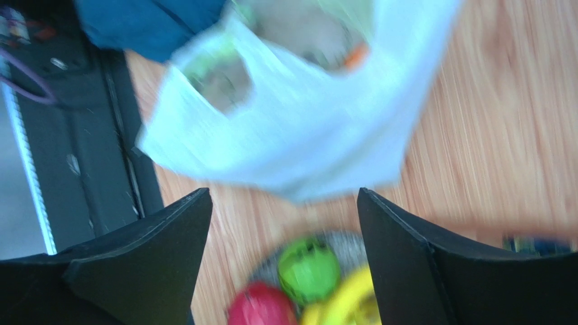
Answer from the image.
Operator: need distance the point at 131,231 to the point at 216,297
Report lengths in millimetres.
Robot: Looks like 383mm.
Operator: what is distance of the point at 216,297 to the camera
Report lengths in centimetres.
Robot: Roughly 42.5cm from the viewpoint.
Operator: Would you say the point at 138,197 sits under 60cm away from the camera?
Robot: Yes
